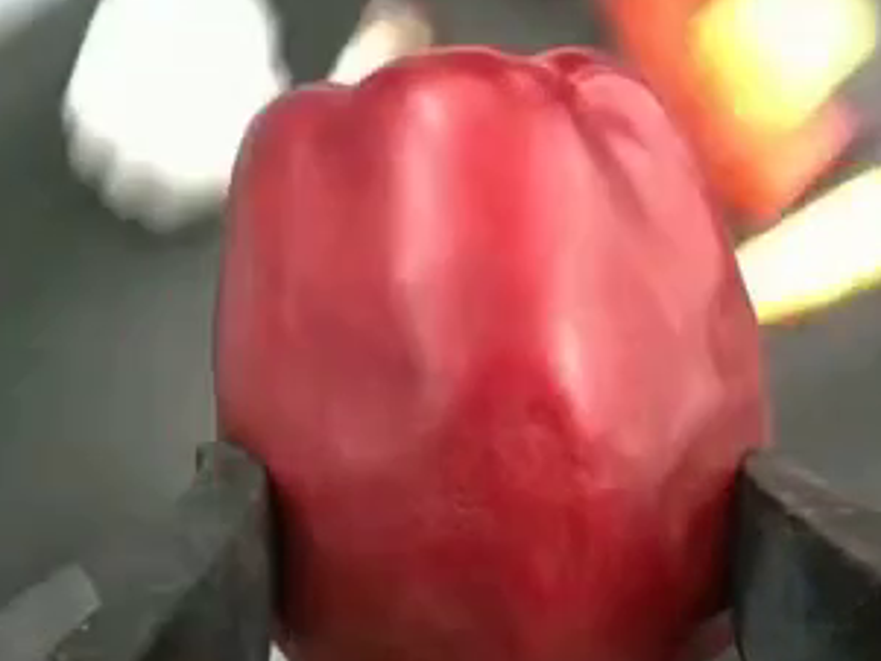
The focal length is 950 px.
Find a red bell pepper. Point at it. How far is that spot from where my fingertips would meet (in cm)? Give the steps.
Where the fingertips would meet: pixel (502, 488), depth ≈ 11.0 cm
Red bell pepper: pixel (490, 384), depth ≈ 8.9 cm
Ahead = object depth − fingertip depth = 8.9 − 11.0 = -2.1 cm
Right of the fingertips ≈ -0.3 cm
Down from the fingertips ≈ -1.3 cm
Total distance = √(ahead² + right² + down²) = √((-2.1)² + (-0.3)² + (-1.3)²) = 2.5 cm
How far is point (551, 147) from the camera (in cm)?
9.5
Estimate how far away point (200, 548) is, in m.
0.079
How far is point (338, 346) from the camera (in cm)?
9.6
